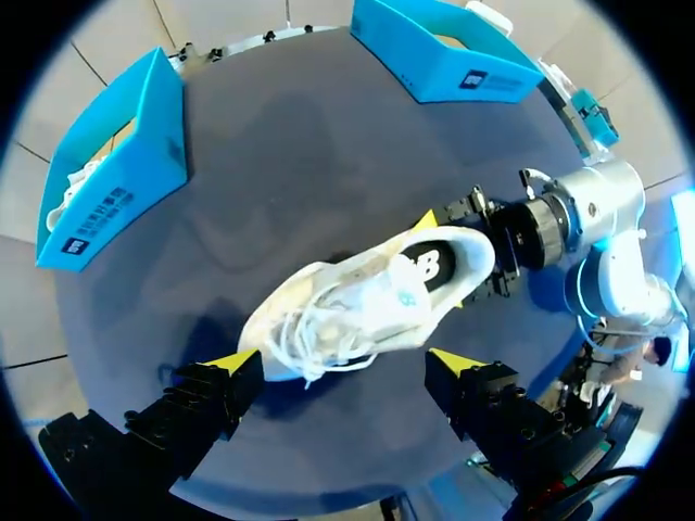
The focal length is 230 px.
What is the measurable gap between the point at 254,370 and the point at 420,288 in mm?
137

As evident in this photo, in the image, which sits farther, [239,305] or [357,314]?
[239,305]

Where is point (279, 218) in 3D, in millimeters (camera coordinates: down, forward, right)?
(-61, 284, -85)

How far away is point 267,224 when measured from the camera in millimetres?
282

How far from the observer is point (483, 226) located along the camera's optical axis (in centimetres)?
23.2

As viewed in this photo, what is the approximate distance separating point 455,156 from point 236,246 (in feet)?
1.19

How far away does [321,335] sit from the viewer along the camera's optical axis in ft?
0.60

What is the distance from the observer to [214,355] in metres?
0.26

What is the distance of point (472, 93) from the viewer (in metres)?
0.31

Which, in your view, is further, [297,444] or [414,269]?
[297,444]

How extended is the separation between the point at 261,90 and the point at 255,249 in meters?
0.29

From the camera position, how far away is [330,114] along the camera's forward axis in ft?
1.00

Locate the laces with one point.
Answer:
[327,327]

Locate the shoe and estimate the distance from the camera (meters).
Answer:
(375, 296), 0.178 meters

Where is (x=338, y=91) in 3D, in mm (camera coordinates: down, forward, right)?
(-298, 311, -13)

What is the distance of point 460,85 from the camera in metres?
0.28

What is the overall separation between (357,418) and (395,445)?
0.09m

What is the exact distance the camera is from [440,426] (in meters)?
0.28
